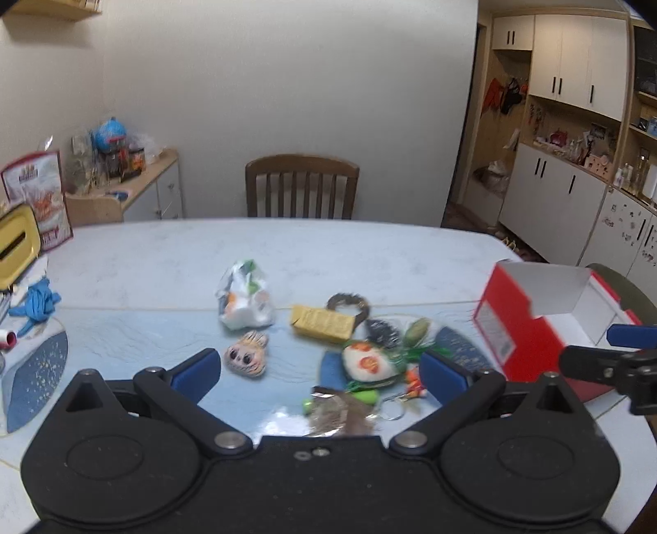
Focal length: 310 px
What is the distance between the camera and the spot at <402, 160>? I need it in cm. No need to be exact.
130

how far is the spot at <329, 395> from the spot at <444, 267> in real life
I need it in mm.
417

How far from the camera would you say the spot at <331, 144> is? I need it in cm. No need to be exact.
121

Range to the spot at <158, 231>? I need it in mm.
604

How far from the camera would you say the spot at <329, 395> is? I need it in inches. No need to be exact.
10

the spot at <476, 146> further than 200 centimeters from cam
yep

